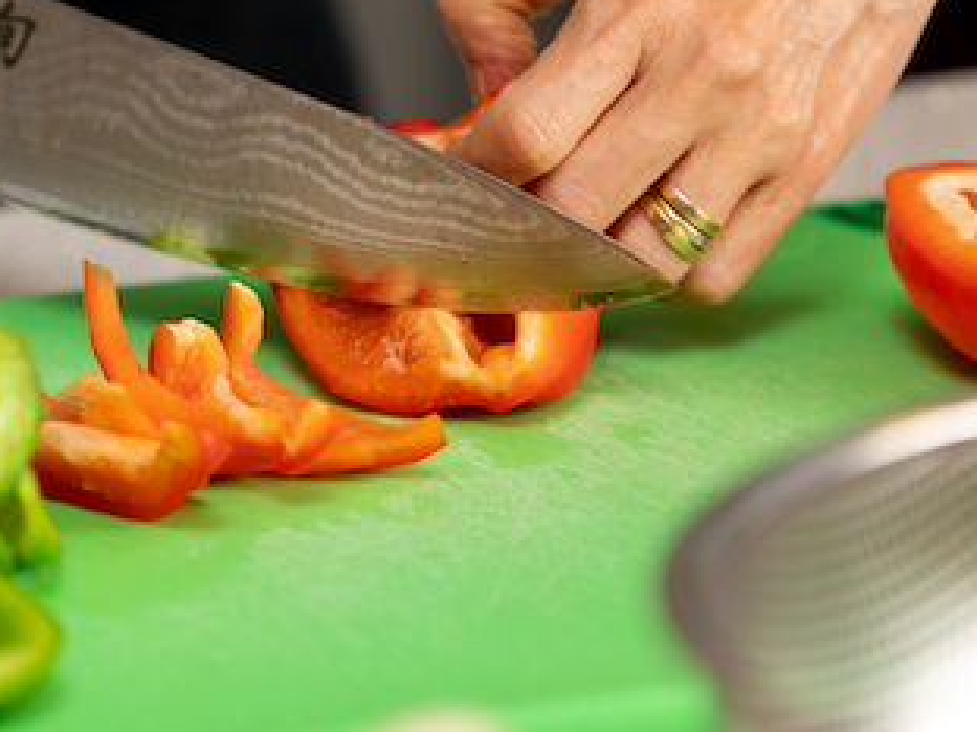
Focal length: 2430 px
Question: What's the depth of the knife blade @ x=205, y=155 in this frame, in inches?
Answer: 22.3 inches

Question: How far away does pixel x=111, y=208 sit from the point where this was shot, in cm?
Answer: 58.2 centimeters

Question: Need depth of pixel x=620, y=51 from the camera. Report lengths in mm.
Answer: 539 millimeters

